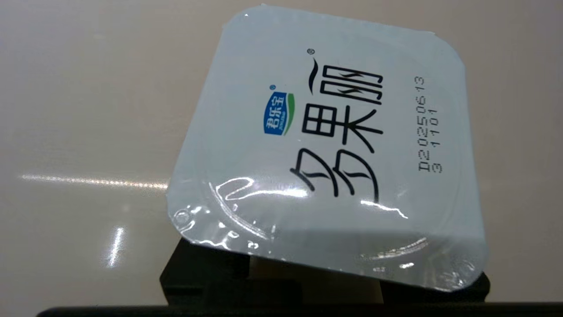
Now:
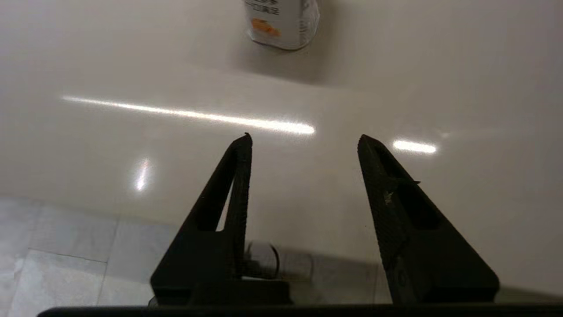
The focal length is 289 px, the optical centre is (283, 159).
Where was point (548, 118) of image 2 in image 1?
out of view
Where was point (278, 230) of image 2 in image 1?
out of view
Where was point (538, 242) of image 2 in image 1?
out of view
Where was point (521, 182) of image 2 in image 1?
out of view
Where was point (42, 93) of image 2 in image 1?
out of view
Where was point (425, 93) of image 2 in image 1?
out of view
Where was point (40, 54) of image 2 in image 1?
out of view
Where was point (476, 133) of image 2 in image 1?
out of view
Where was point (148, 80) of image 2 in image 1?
out of view
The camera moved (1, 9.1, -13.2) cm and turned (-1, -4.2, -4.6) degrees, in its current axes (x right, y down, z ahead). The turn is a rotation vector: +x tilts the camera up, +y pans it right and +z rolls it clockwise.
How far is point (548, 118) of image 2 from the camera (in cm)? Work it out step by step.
Same point in image 1: out of view, so can't triangulate
Depth by eye ≈ 18.9 cm
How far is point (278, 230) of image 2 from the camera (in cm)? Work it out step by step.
Same point in image 1: out of view, so can't triangulate
Depth by eye ≈ 18.6 cm
